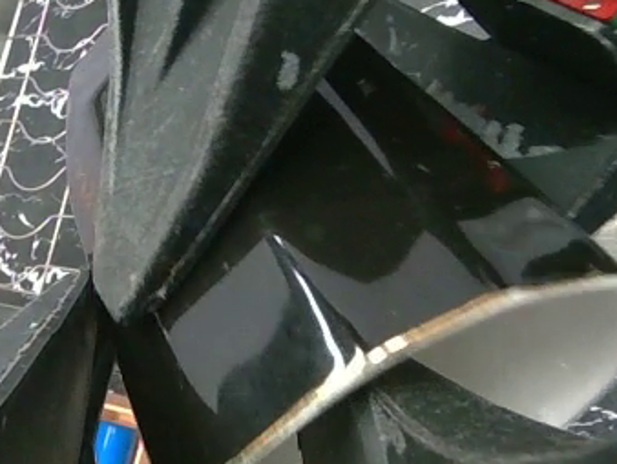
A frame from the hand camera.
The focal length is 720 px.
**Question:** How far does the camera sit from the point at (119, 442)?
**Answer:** roughly 45 centimetres

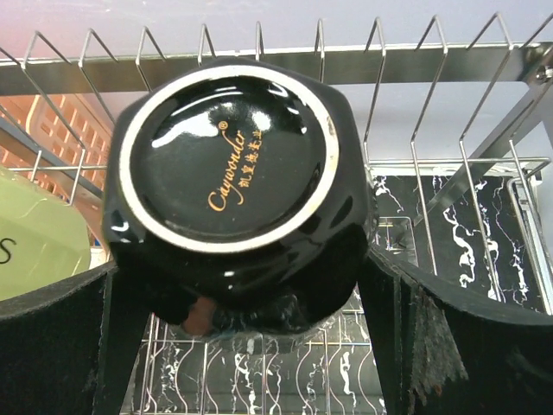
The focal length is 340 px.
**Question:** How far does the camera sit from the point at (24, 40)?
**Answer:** roughly 37 centimetres

